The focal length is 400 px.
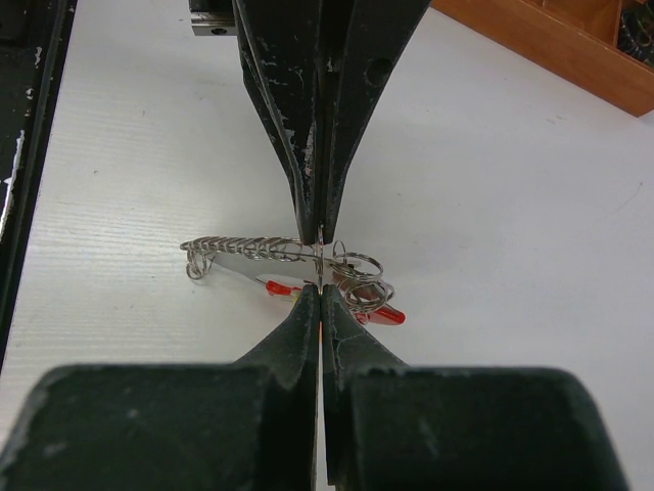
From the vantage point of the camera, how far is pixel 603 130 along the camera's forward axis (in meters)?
0.430

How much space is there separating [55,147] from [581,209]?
459 millimetres

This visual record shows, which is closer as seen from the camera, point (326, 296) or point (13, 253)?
point (326, 296)

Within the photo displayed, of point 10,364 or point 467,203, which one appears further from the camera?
point 467,203

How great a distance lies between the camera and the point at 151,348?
0.261 m

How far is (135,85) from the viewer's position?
305 millimetres

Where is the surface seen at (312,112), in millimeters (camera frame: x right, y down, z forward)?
(-4, -41, 121)

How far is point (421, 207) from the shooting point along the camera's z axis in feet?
1.126

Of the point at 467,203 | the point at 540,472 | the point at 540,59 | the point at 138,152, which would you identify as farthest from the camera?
the point at 540,59

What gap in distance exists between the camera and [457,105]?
1.260 feet

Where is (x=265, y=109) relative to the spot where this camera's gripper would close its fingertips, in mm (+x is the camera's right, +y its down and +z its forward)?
(-23, -73, 14)

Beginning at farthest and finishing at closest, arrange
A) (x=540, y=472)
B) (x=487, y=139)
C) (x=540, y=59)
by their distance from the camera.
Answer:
(x=540, y=59), (x=487, y=139), (x=540, y=472)

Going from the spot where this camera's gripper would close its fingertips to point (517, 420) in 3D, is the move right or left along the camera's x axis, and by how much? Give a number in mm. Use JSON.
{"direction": "right", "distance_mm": 17}

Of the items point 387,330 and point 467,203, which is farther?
point 467,203

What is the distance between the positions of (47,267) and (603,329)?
17.68 inches

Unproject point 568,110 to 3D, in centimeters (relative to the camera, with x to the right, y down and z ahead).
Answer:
(26.0, -14.6, 42.4)

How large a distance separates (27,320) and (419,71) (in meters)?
0.376

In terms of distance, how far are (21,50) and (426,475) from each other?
0.380 meters

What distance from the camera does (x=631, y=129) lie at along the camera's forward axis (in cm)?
44.2

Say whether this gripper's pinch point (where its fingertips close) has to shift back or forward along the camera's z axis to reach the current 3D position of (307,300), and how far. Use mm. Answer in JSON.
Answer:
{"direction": "back", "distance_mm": 27}

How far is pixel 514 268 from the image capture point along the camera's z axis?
0.351 metres

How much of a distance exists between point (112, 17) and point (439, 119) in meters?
0.290

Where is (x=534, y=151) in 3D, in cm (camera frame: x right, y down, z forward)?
(20.7, -9.5, 39.5)

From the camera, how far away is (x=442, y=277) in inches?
13.00

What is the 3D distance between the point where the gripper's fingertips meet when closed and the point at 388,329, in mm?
171

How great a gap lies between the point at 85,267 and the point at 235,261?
98 millimetres

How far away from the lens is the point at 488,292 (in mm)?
338
